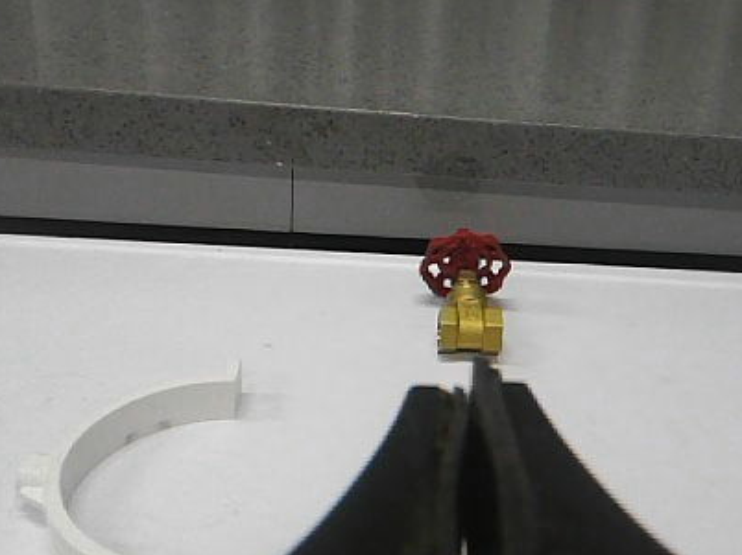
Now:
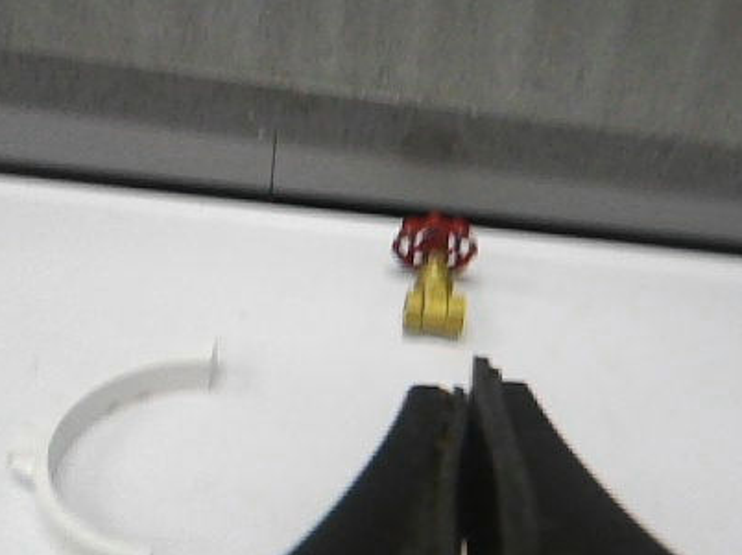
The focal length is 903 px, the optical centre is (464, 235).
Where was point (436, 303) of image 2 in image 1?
[471, 322]
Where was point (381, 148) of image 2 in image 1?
[402, 173]
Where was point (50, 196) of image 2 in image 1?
[63, 244]
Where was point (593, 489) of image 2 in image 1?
on the gripper
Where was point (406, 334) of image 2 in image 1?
[441, 355]
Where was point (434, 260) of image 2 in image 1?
[465, 280]
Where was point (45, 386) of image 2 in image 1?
[58, 418]
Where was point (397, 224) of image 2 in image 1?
[425, 251]
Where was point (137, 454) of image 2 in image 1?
[159, 480]
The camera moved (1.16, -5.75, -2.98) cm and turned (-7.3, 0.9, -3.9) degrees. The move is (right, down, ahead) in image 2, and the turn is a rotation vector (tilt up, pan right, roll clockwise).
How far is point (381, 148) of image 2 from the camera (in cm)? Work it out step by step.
Match in image 1: (402, 173)
Lens distortion: small
With the camera's turn undone = (402, 173) rotated by (7.3, -0.9, 3.9) degrees = (395, 51)
Disparity in y = 51 - 148 = -97 px
Pixels from centre = 51 - 235 = -184 px
Depth = (focal length * move down - pixels from centre * move ahead) / disparity = (903 * (-5.75) - (-184) * (-2.98)) / (-97) = (-5192.25 - 548.32) / (-97) = -5740.57 / (-97) = 59.2 cm
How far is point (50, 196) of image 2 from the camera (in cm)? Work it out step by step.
Match in image 1: (63, 244)
Lens distortion: small
With the camera's turn undone = (63, 244) rotated by (7.3, -0.9, 3.9) degrees = (47, 100)
Disparity in y = 100 - 196 = -96 px
Pixels from centre = 100 - 235 = -135 px
Depth = (focal length * move down - pixels from centre * move ahead) / disparity = (903 * (-5.75) - (-135) * (-2.98)) / (-96) = (-5192.25 - 402.3) / (-96) = -5594.55 / (-96) = 58.3 cm
